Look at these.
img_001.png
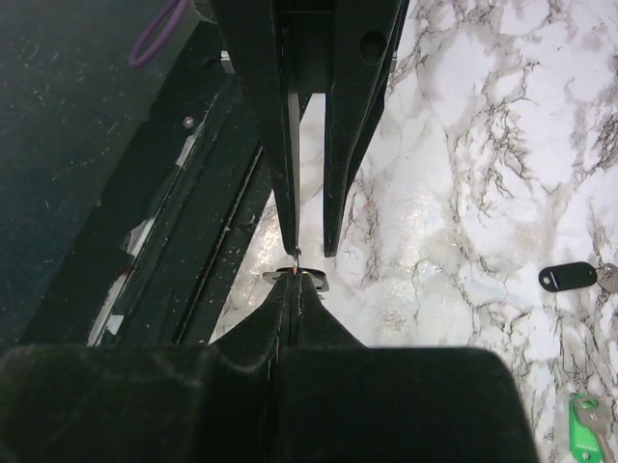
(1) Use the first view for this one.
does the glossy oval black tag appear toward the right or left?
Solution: right
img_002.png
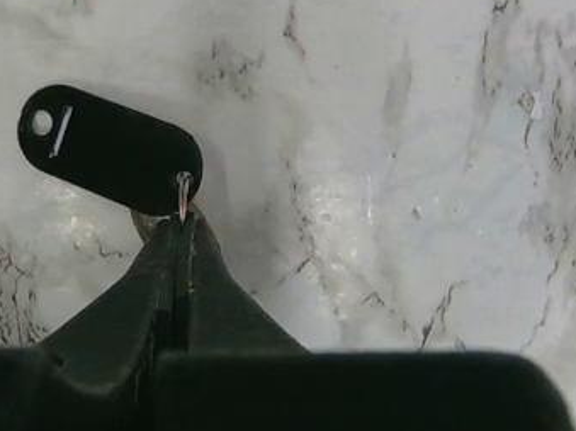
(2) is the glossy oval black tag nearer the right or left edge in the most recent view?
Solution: left
